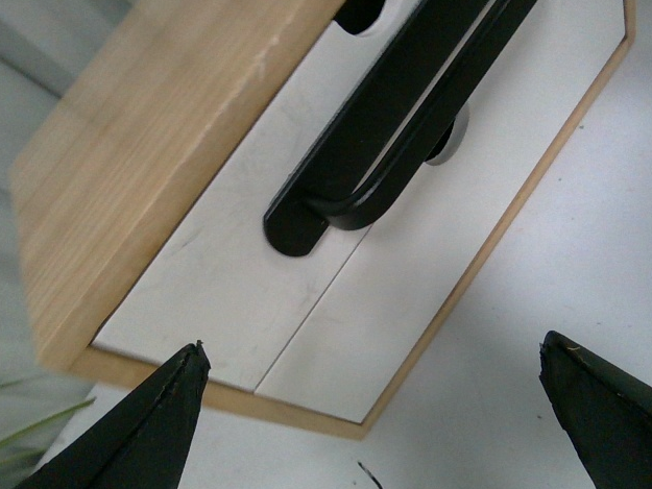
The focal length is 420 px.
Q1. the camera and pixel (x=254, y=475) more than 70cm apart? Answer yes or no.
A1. No.

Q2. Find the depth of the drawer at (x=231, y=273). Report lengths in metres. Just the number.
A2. 0.157

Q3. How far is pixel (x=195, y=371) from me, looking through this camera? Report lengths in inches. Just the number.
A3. 3.7

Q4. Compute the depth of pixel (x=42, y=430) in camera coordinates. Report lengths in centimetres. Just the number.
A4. 44.7

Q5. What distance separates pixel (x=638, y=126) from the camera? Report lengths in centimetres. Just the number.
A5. 26.6

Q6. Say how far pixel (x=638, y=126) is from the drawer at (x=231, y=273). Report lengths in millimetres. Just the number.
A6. 274

